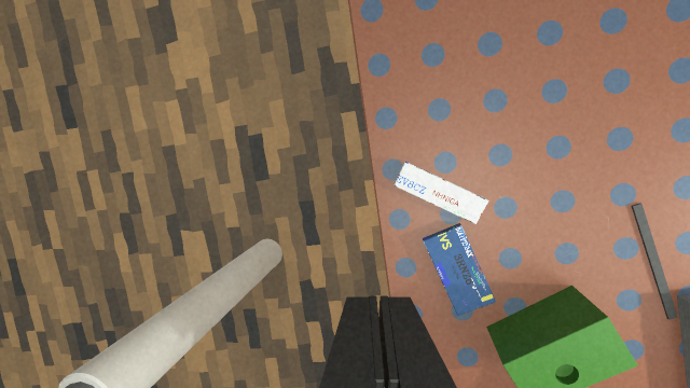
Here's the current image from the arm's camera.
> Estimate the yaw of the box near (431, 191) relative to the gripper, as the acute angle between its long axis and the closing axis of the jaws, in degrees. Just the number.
24
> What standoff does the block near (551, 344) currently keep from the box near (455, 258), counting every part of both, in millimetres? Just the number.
26
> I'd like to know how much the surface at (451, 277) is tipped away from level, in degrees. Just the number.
0
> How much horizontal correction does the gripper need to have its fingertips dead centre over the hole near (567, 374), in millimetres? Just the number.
219
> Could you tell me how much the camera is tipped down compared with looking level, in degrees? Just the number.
77
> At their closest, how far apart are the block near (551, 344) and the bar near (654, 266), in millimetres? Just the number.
64
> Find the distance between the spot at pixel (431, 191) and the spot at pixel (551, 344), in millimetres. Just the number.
174
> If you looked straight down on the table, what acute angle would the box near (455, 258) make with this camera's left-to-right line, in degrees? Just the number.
64
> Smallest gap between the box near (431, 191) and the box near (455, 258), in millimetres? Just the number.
7
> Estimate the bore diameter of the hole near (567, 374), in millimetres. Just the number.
20
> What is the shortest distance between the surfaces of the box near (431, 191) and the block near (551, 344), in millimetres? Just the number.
109
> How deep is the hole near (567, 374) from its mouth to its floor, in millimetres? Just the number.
11
